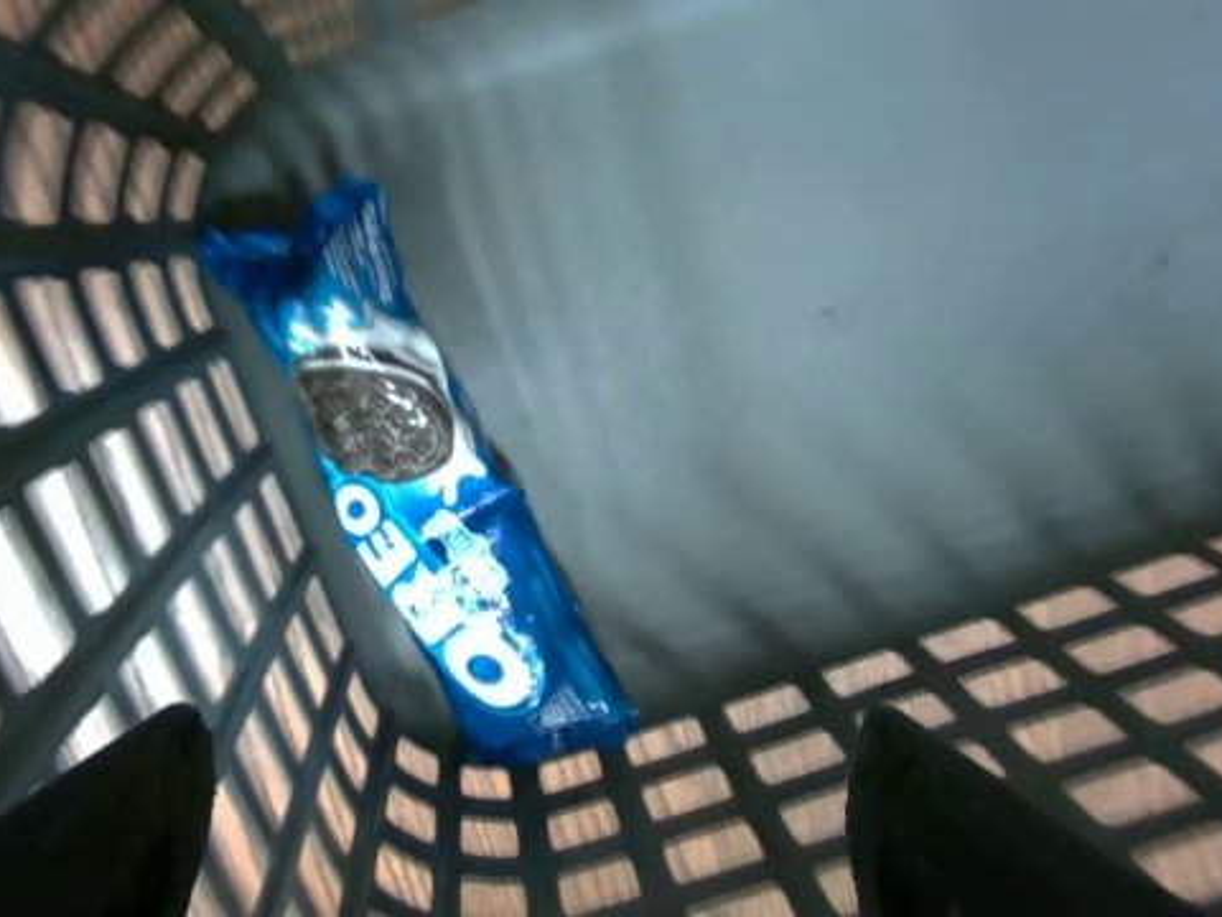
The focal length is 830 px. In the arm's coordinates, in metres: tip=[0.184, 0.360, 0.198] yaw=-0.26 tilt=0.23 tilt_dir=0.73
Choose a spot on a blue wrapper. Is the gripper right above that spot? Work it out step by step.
Blue wrapper: at (434, 513)
Spot straight below the gripper: (454, 449)
Offset right in the picture ≈ -0.005 m
Offset up in the picture ≈ -0.019 m
Picture right, in the arm's axes = (cos(yaw), sin(yaw)) = (cos(-0.26), sin(-0.26)) = (0.966, -0.257)
Picture up, in the arm's axes = (-sin(yaw), cos(yaw)) = (0.257, 0.966)
Move = offset right × picture right + offset up × picture up = -0.005 × (0.966, -0.257) + (-0.019) × (0.257, 0.966) = (-0.010, -0.017) m
Target = tip + move = (0.184, 0.360) + (-0.010, -0.017) = (0.174, 0.343) m
Length of the move = √((-0.010)² + (-0.017)²) = 0.01972 m
Lined up (within 0.02 m)? 0.01972 < 0.02, so yes
